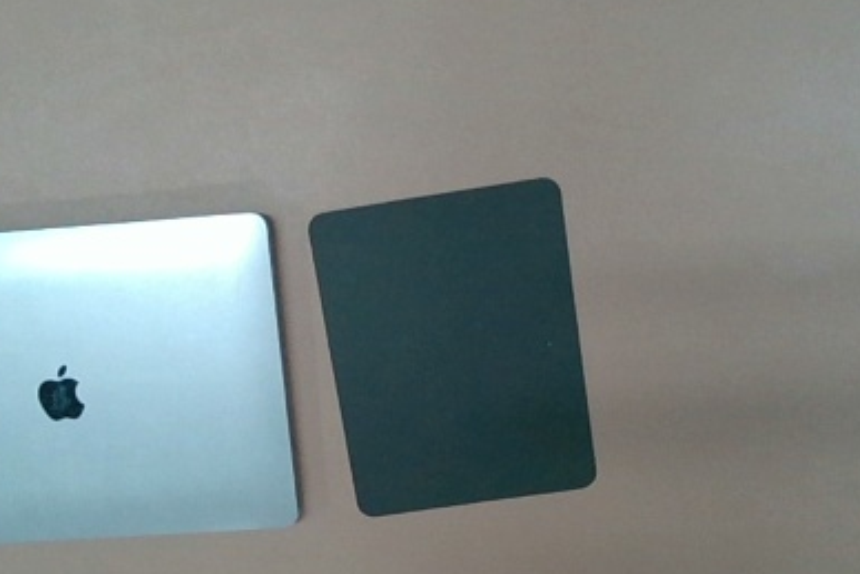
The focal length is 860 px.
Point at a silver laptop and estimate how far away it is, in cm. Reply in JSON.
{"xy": [45, 382], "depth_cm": 57.3}
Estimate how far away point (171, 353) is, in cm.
56.7
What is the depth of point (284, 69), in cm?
54.0
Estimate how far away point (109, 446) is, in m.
0.58
